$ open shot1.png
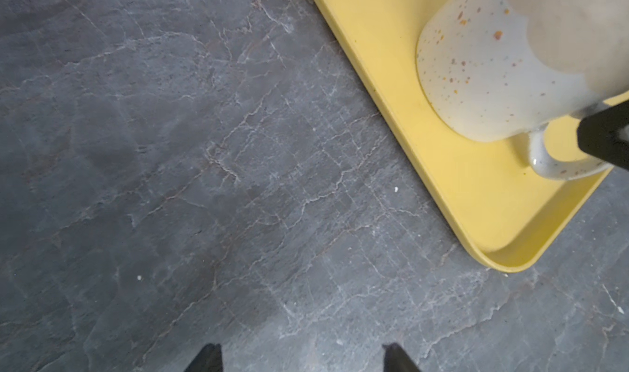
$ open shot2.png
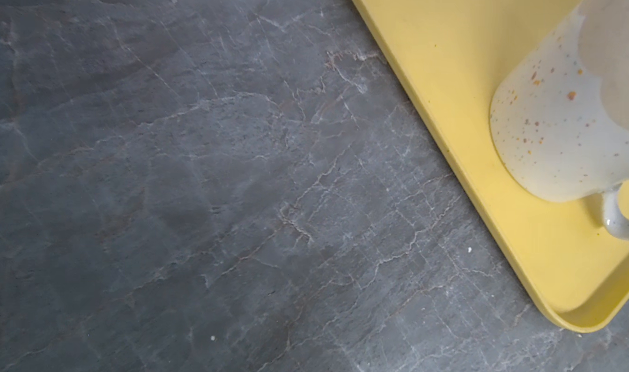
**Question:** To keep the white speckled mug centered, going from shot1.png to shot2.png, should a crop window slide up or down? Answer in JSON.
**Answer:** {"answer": "down"}

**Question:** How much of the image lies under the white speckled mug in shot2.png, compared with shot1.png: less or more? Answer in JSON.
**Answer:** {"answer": "less"}

